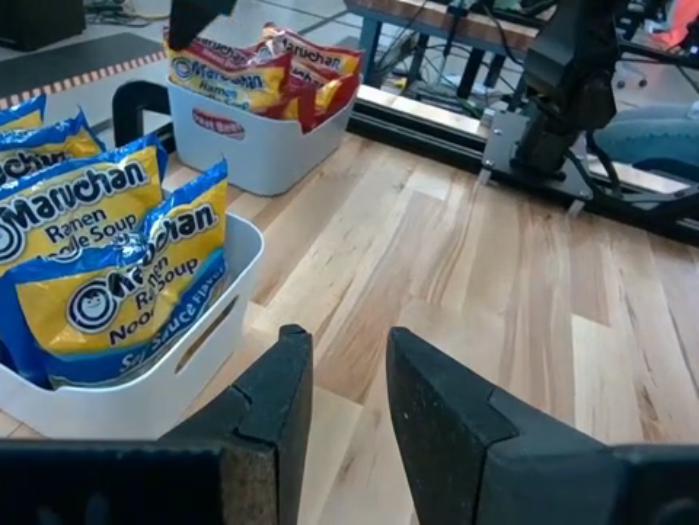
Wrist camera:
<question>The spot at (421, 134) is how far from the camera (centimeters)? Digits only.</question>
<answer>59.9</answer>
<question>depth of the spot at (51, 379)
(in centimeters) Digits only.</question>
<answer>19.7</answer>
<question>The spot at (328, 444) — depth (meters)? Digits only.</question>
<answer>0.270</answer>
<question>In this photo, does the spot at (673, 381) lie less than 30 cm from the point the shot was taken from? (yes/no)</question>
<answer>No</answer>
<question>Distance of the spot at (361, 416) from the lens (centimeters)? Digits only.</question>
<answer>28.9</answer>
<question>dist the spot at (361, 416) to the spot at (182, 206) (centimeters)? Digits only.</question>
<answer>16.3</answer>
